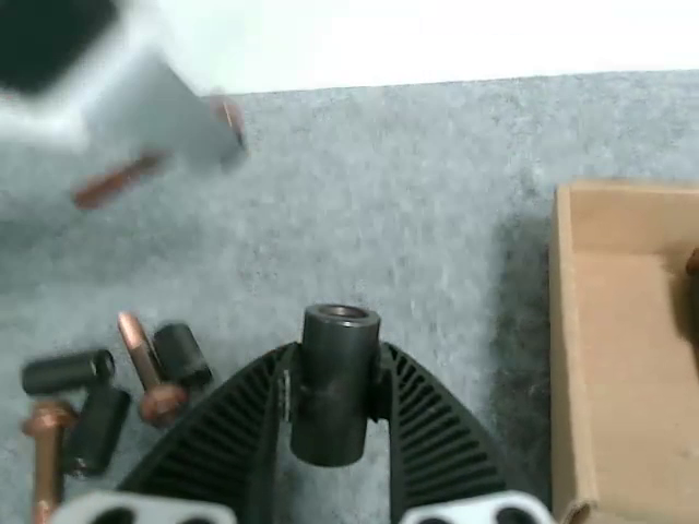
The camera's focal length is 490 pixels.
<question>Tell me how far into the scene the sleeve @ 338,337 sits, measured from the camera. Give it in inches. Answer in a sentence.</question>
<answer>In camera coordinates, the sleeve @ 338,337 has a depth of 5 in.</answer>
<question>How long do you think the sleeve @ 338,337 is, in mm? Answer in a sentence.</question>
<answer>A ruler laid along the sleeve @ 338,337 would read about 40 mm.</answer>
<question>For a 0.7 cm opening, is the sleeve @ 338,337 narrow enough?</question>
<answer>no</answer>
